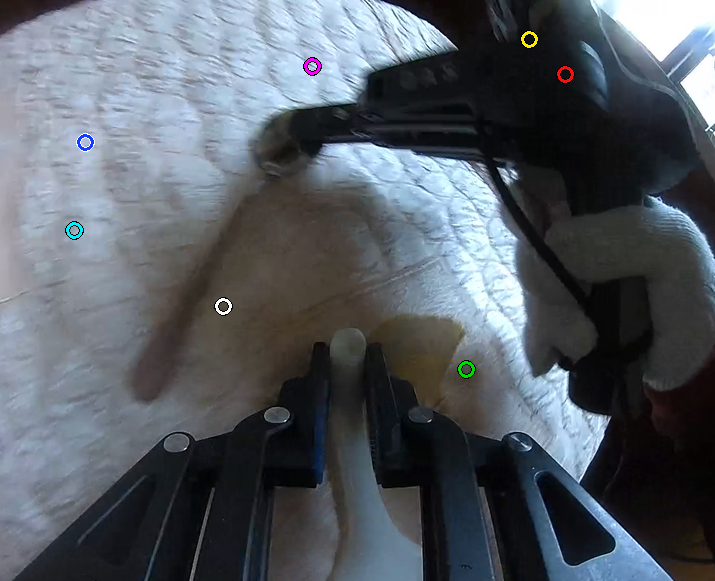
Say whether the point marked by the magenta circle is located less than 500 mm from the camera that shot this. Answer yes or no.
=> yes
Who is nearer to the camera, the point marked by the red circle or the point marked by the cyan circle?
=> the point marked by the red circle
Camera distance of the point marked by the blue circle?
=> 117 mm
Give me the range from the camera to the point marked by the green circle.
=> 173 mm
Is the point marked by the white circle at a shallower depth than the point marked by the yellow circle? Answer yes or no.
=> no
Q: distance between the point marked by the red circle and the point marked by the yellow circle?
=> 17 mm
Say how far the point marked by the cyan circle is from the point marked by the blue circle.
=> 56 mm
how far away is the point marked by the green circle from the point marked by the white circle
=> 131 mm
